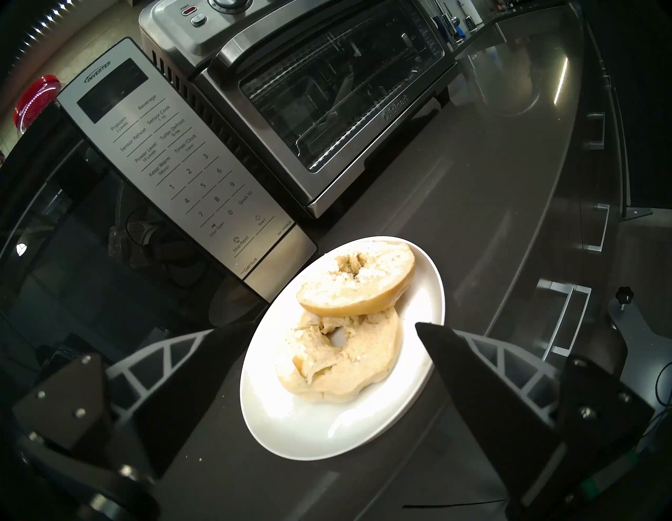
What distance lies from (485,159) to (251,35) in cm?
26.4

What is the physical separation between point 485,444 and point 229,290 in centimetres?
24.3

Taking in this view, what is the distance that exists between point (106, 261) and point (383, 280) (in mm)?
231

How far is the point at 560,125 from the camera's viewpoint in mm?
206

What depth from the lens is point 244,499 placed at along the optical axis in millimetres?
149

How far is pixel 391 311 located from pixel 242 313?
166mm

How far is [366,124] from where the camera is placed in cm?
33.4

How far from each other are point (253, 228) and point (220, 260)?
0.05m

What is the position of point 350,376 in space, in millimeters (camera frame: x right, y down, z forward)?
(10, 74, 156)

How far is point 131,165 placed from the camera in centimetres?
19.3

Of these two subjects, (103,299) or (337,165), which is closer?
(103,299)

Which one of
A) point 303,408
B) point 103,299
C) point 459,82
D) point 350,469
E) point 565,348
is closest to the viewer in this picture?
point 350,469

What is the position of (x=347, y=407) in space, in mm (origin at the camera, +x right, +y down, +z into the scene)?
(9, 94, 155)

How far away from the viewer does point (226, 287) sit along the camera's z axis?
0.25 meters

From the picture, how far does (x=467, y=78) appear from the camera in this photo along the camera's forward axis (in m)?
0.46

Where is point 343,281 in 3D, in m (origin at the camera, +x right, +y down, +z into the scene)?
(0.007, 0.017, 0.191)

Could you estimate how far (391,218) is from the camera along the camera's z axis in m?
0.28

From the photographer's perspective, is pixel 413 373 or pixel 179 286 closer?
pixel 413 373

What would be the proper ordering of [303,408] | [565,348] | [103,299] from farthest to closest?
1. [565,348]
2. [103,299]
3. [303,408]

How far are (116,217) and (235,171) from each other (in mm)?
114

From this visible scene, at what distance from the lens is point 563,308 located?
205 millimetres

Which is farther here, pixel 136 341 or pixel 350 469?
pixel 136 341

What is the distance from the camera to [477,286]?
0.16 metres
